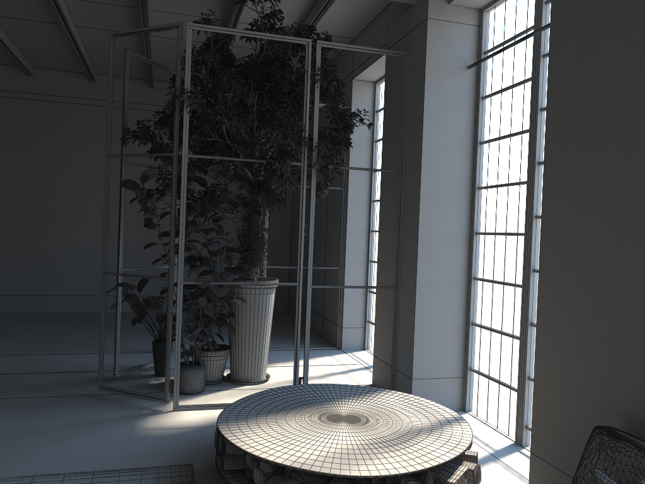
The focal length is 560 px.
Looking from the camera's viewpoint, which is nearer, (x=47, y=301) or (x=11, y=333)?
(x=11, y=333)

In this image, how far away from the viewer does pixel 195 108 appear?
480cm

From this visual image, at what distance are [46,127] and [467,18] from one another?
308 inches

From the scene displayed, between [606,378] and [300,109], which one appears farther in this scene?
[300,109]

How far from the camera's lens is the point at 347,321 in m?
7.81

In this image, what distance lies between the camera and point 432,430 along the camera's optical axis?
360cm

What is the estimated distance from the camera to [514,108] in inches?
186

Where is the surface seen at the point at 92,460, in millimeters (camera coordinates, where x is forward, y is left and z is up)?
(3820, 1575, -1497)

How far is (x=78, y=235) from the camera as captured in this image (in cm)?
1009

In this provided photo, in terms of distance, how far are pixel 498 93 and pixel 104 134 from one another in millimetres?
7631

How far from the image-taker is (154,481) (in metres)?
3.55

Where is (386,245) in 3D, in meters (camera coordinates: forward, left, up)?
(5.83, -0.67, -0.04)

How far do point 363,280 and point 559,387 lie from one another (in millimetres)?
4697

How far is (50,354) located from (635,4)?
6866mm

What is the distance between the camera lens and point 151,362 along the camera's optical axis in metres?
6.68

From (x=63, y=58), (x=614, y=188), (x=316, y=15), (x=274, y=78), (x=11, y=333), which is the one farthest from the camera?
(x=63, y=58)

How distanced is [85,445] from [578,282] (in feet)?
11.6

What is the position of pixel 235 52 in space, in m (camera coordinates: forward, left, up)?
(8.54, 1.32, 2.89)

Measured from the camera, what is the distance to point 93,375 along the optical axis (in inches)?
235

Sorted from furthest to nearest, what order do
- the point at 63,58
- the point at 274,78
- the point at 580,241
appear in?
the point at 63,58 > the point at 274,78 > the point at 580,241

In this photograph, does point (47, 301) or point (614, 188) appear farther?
point (47, 301)

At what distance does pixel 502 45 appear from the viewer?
193 inches

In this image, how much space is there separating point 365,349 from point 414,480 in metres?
4.84
